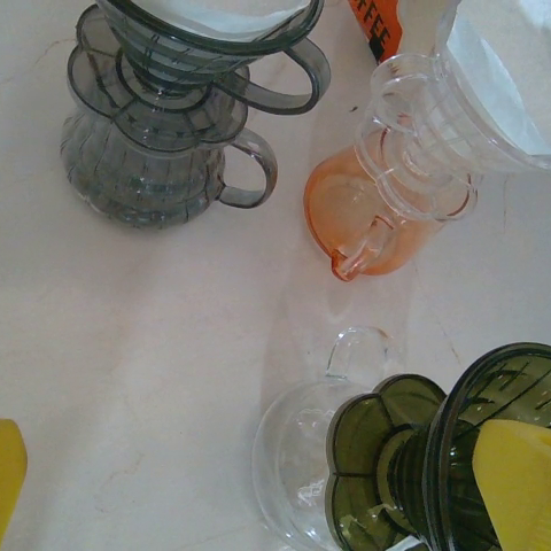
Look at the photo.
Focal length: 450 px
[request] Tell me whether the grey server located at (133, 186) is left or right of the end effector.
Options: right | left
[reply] left
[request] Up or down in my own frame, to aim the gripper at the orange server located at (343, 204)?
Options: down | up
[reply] down
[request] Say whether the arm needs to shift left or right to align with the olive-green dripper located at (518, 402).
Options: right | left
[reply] right
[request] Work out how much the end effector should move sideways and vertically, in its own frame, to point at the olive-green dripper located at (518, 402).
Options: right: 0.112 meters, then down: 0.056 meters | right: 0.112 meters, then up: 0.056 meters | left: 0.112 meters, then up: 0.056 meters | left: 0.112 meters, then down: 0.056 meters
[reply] right: 0.112 meters, then down: 0.056 meters
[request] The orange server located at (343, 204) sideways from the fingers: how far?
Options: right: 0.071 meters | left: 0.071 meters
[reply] right: 0.071 meters
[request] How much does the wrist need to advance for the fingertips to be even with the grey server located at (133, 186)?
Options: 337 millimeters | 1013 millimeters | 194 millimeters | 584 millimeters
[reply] 194 millimeters
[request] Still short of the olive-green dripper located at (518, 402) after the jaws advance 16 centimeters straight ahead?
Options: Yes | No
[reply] No
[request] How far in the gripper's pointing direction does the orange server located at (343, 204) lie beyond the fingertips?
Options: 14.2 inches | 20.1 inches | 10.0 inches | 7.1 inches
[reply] 10.0 inches
